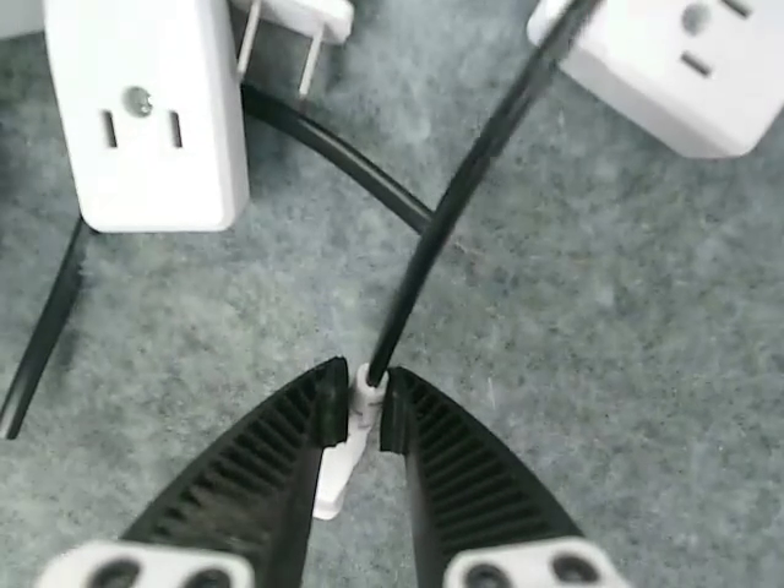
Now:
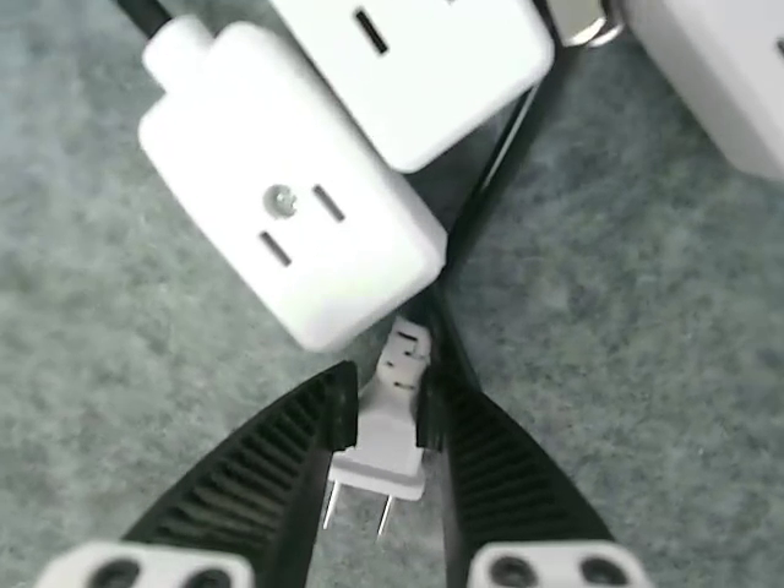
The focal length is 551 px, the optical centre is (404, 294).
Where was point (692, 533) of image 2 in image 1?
[711, 529]
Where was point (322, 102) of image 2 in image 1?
moved
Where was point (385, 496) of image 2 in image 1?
hidden
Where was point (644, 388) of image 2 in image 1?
[673, 384]
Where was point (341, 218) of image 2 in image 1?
moved
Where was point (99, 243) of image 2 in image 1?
hidden
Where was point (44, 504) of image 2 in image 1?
[115, 465]
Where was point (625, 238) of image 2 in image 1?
[663, 247]
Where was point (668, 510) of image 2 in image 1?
[689, 504]
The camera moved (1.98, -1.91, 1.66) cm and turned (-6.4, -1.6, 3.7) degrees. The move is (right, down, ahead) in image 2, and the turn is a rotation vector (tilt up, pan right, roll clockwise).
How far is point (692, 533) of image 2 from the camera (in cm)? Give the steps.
In image 1: (711, 529)
Lens distortion: small
Corrected for the turn = (711, 529) rotated by (6.4, 1.6, -3.7) degrees = (732, 442)
Parallax in y = 442 - 533 = -91 px
Pixels from centre = 442 - 294 = 148 px
Depth = (focal length · move down - pixels from centre · move ahead) / parallax = (551 · (-1.91) - 148 · 1.66) / (-91) = (-1052.41 - 245.68) / (-91) = -1298.09 / (-91) = 14.3 cm
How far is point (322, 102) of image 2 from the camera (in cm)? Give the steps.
In image 1: it moved, so can't triangulate
Estimated depth ≈ 8.6 cm
